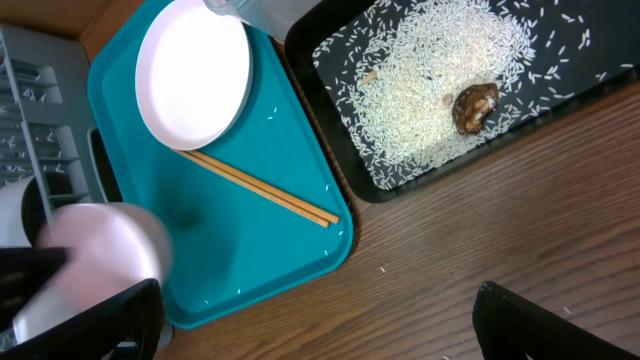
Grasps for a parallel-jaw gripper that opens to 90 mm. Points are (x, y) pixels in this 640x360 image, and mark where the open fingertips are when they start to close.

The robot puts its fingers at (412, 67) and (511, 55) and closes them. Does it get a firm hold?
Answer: No

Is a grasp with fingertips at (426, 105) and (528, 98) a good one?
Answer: Yes

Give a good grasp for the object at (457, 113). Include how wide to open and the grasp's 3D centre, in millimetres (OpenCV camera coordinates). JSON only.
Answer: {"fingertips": [[440, 110], [510, 109]], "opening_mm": 53, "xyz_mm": [132, -58, 271]}

